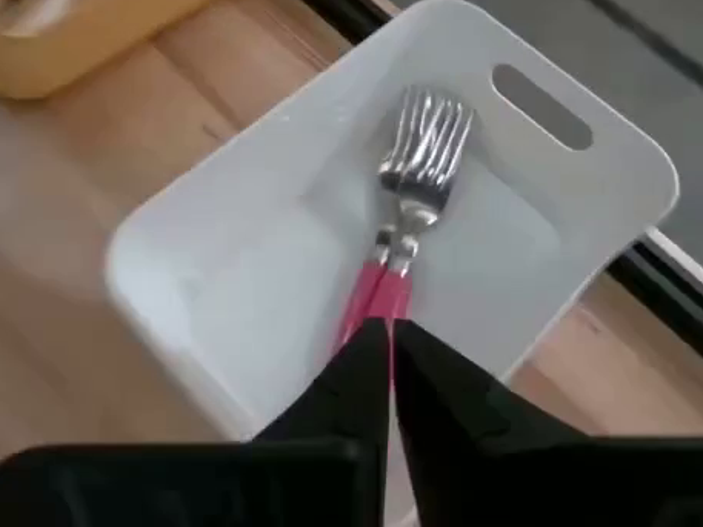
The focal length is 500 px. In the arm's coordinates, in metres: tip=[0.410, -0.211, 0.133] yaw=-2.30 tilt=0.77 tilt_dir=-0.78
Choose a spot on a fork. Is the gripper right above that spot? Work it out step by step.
Fork: at (419, 165)
Going straight down, the gripper lands at: (356, 407)
Offset right in the picture ≈ 0.032 m
Offset up in the picture ≈ 0.119 m
Picture right, in the arm's axes = (cos(yaw), sin(yaw)) = (cos(-2.30), sin(-2.30)) = (-0.666, -0.746)
Picture up, in the arm's axes = (-sin(yaw), cos(yaw)) = (0.746, -0.666)
Move = offset right × picture right + offset up × picture up = 0.032 × (-0.666, -0.746) + 0.119 × (0.746, -0.666) = (0.067, -0.103) m
New position = tip + move = (0.410, -0.211) + (0.067, -0.103) = (0.477, -0.314) m
Distance to move = √(0.067² + (-0.103)²) = 0.123 m
Lined up (within 0.02 m)? 0.123 ≥ 0.02, so no
